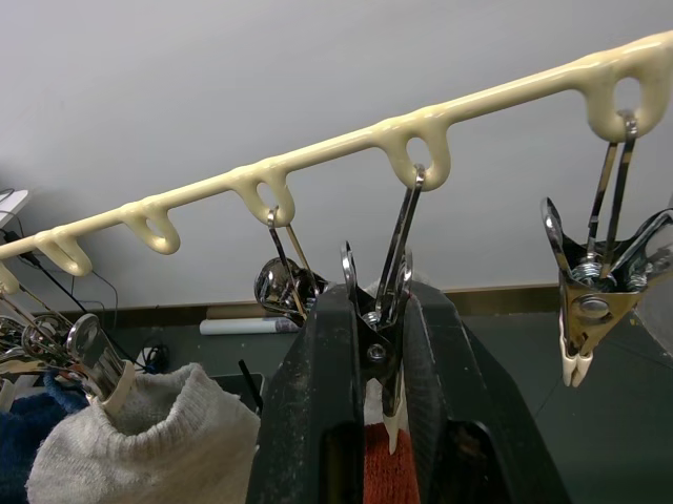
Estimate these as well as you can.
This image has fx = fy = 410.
Between the metal clip at [383, 316] and the free clip at [584, 316], the greater distance from the camera belongs to the free clip.
The scene depth at pixel [182, 417] is 6 inches.
Relative to the camera, pixel [466, 357] sits at a depth of 3 inches.
The distance from the camera to pixel [445, 316] comes out to 3 inches.
